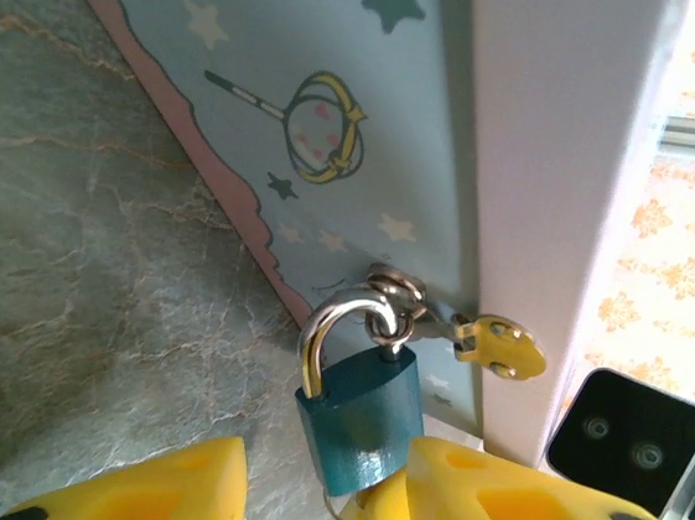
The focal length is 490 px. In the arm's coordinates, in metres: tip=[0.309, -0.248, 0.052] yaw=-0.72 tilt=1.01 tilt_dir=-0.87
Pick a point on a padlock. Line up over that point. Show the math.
Padlock: pixel (359, 407)
Where the gripper would land: (321, 457)
Offset right in the picture ≈ 0.006 m
Offset up in the picture ≈ 0.012 m
Picture right, in the arm's axes = (cos(yaw), sin(yaw)) = (cos(-0.72), sin(-0.72)) = (0.752, -0.659)
Picture up, in the arm's axes = (-sin(yaw), cos(yaw)) = (0.659, 0.752)
Move = offset right × picture right + offset up × picture up = 0.006 × (0.752, -0.659) + 0.012 × (0.659, 0.752) = (0.012, 0.005) m
Target = tip + move = (0.309, -0.248) + (0.012, 0.005) = (0.321, -0.243) m
Distance to move = √(0.012² + 0.005²) = 0.013 m
Lined up before the move (within 0.02 m)? 0.013 < 0.02, so yes
